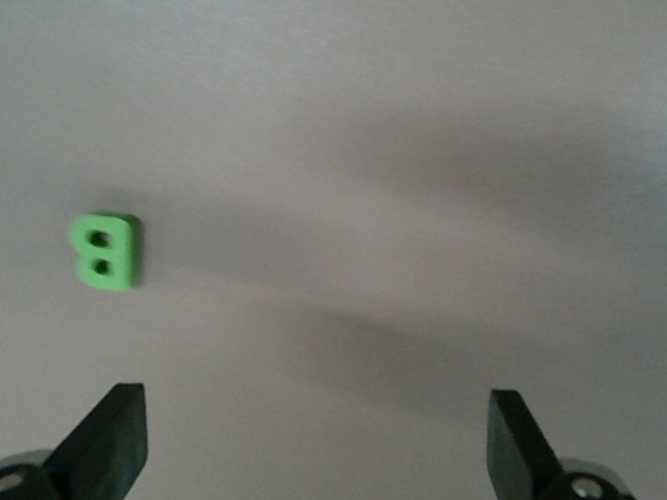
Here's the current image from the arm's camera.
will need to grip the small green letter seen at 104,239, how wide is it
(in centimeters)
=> Roughly 2.5 cm.
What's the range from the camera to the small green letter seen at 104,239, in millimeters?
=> Roughly 242 mm.
